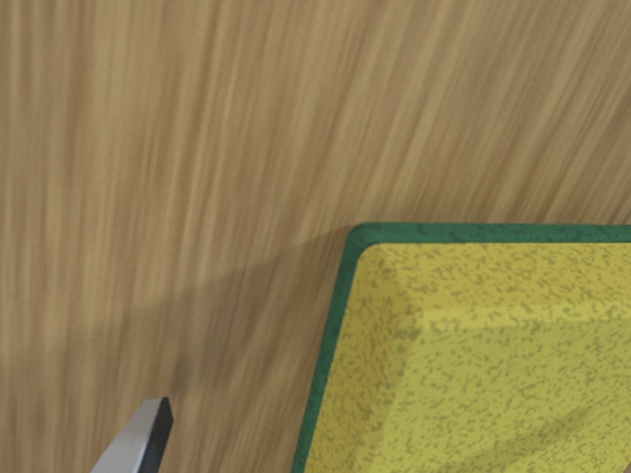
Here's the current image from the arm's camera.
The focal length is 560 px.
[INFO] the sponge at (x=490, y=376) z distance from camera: 0.091m.
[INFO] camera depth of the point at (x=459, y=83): 0.091m.
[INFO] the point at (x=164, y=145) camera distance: 0.084m.
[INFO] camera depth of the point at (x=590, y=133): 0.104m.
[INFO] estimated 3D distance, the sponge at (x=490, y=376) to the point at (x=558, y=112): 0.048m.
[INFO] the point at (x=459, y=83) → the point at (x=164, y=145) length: 0.048m.
